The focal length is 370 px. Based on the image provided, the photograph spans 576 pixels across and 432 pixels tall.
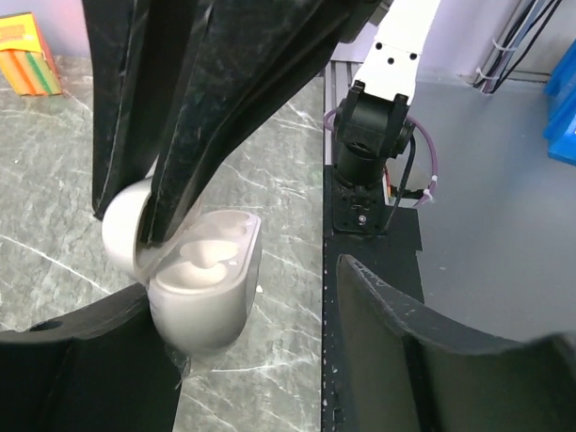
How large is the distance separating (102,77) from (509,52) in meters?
0.724

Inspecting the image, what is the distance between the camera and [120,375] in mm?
77

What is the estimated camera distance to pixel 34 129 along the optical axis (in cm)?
54.7

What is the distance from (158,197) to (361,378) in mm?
73

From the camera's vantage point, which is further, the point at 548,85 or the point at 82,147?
the point at 548,85

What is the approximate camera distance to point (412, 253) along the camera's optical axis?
45.7 cm

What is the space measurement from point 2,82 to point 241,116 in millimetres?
721

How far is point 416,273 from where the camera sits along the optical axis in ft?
1.446

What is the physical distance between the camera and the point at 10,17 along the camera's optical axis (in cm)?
58.9

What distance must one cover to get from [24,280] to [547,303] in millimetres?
600

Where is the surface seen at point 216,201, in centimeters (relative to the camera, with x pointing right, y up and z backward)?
(-9.6, 1.9, -48.9)

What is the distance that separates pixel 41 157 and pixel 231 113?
1.844ft

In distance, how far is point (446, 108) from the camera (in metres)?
0.633

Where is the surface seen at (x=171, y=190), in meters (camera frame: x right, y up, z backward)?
(-0.027, 0.006, -0.084)

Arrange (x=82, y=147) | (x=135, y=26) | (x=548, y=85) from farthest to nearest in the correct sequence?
(x=548, y=85) > (x=82, y=147) > (x=135, y=26)

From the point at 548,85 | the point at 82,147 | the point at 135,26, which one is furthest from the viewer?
the point at 548,85

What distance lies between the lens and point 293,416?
0.346m

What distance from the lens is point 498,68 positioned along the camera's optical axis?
64.1cm

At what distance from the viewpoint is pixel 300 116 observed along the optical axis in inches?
23.75

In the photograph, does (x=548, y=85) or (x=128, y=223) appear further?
(x=548, y=85)

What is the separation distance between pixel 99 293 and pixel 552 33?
0.840 meters

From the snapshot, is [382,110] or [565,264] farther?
[565,264]

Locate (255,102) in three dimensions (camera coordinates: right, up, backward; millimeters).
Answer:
(-9, 30, -99)
